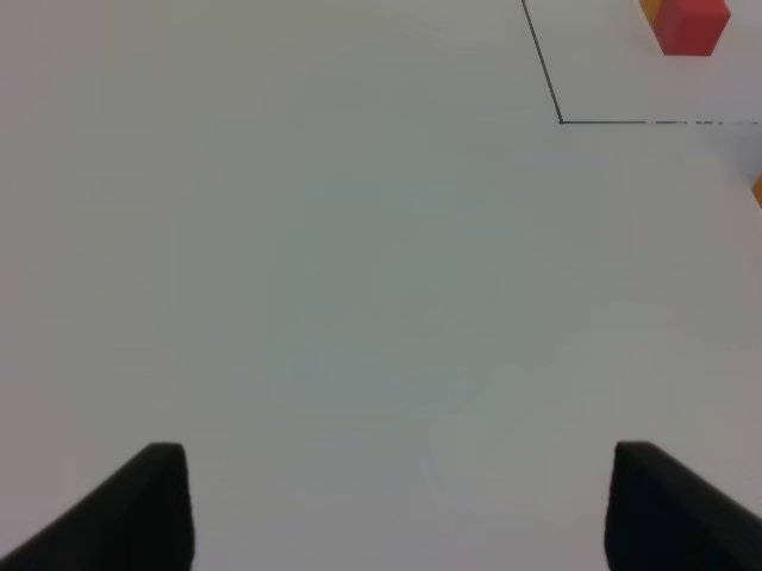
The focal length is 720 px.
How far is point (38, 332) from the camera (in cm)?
39.1
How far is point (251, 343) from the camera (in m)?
0.40
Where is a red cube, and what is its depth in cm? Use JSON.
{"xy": [688, 26], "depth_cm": 59.5}
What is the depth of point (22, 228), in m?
0.44
